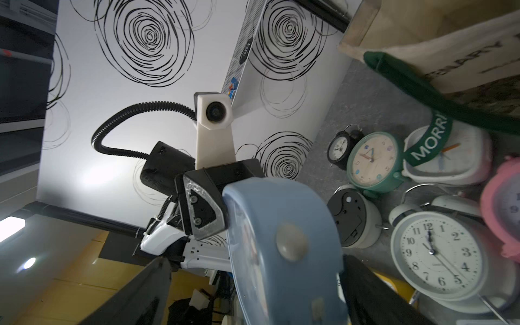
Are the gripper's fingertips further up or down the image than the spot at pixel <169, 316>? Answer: In the image, the gripper's fingertips appear further up.
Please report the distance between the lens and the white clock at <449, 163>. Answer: Estimated at 10.6 in.
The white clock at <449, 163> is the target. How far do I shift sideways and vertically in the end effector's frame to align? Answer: In the gripper frame, pointing the fingers straight at the white clock at <449, 163> calls for a shift of 11.3 in to the right and 1.3 in down.
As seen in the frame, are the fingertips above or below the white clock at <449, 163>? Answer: In the frame, the fingertips are below the white clock at <449, 163>.
